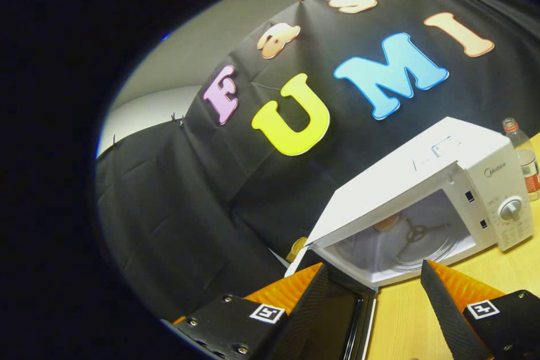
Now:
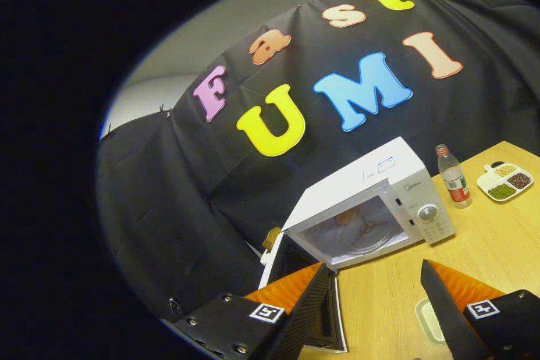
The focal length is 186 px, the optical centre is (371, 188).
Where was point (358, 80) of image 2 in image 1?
[384, 62]
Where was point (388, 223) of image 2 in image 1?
[445, 227]
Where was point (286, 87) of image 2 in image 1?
[302, 76]
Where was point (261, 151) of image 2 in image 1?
[282, 150]
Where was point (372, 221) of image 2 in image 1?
[422, 226]
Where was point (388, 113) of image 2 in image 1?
[424, 96]
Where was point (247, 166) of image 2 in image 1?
[267, 169]
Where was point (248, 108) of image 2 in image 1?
[262, 104]
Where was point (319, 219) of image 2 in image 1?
[356, 228]
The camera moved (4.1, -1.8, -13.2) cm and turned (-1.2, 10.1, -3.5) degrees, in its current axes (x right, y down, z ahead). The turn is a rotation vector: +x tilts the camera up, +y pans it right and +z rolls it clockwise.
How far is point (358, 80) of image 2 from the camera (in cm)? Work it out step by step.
In image 1: (384, 62)
Lens distortion: too large to triangulate
Estimated depth ~ 64.9 cm
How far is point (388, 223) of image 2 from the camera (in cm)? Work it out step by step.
In image 1: (445, 227)
Lens distortion: too large to triangulate
Estimated depth ~ 57.0 cm
